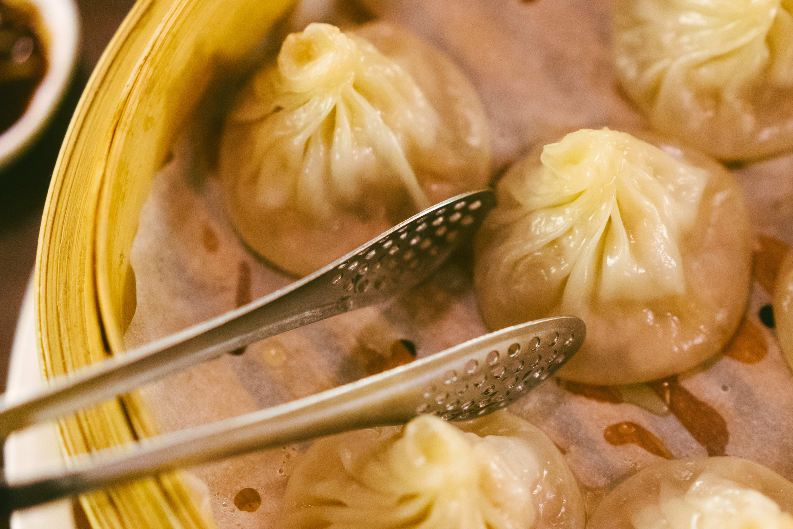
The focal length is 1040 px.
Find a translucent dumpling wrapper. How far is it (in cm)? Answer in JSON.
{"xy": [618, 252], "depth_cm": 19.9}
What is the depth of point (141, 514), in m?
0.162
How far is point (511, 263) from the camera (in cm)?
20.4
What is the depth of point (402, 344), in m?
0.206
